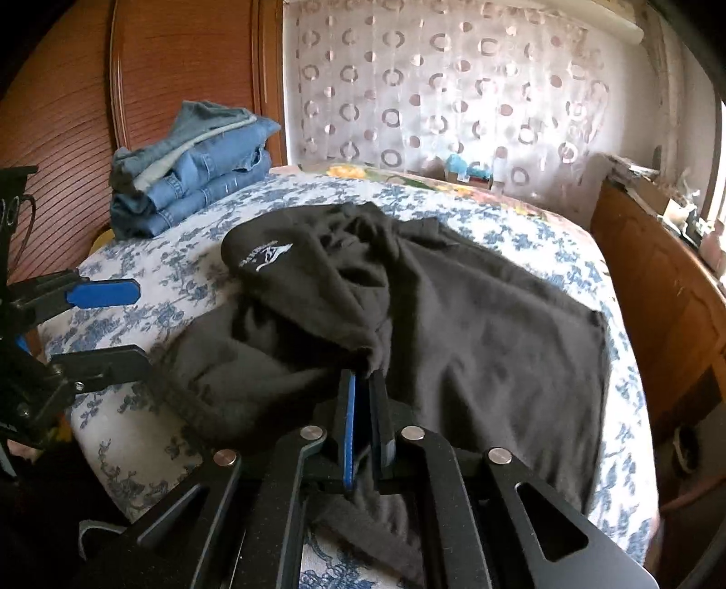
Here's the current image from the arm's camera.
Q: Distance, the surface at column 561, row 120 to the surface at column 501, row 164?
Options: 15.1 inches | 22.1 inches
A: 22.1 inches
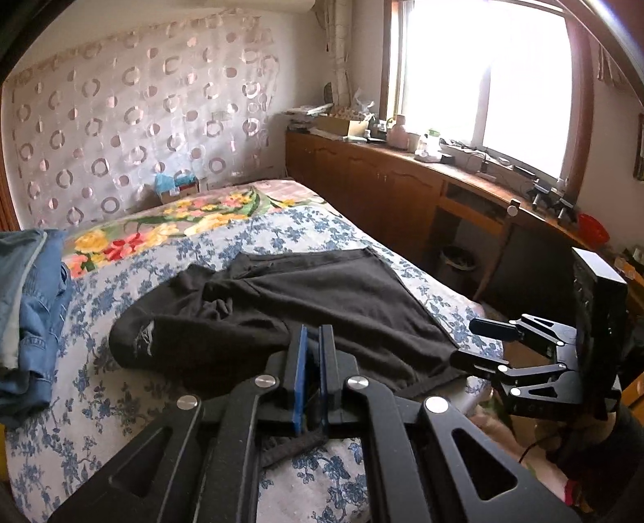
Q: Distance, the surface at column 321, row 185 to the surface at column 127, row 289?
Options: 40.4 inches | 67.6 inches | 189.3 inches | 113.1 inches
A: 67.6 inches
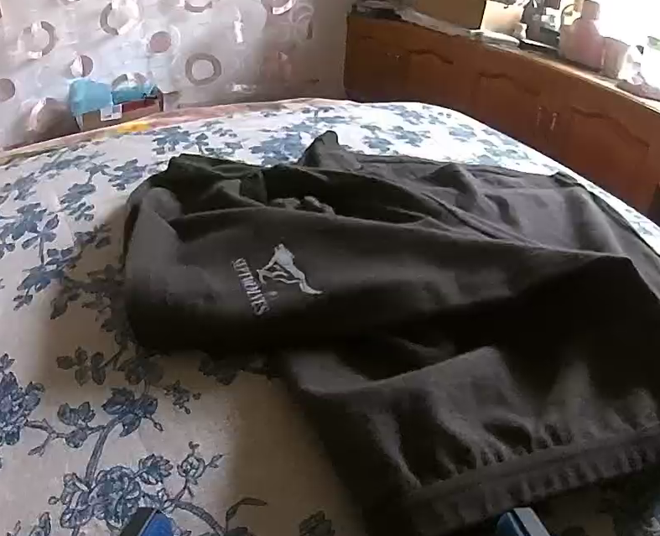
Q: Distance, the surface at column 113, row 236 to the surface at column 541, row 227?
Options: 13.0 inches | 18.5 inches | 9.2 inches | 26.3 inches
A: 9.2 inches
